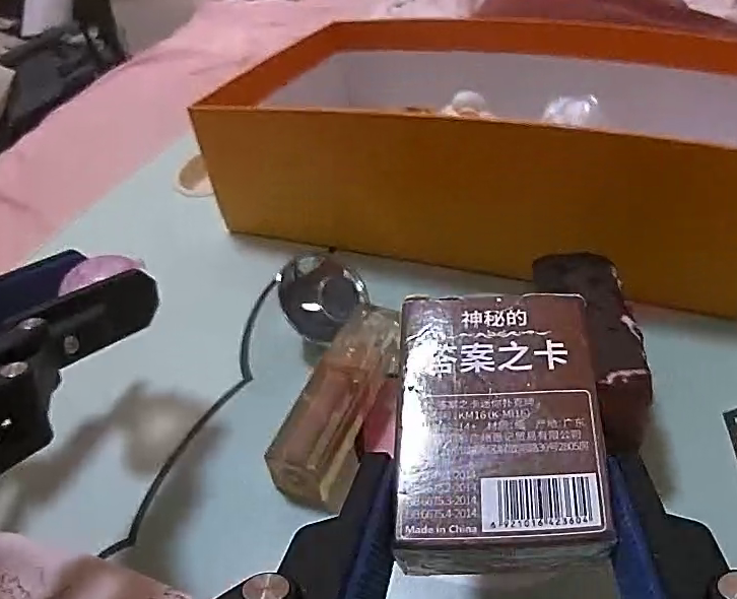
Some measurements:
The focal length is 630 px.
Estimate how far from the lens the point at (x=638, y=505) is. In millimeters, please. The camera is 89 mm from the point at (x=638, y=505).
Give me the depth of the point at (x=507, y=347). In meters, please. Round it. Looks like 0.12 m.
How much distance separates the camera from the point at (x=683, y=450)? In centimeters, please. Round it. I'd say 16 cm.
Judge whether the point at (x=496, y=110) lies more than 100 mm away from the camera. yes
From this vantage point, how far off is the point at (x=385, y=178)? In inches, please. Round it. The camera is 9 in from the point at (x=385, y=178).
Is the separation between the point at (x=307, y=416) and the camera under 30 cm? yes
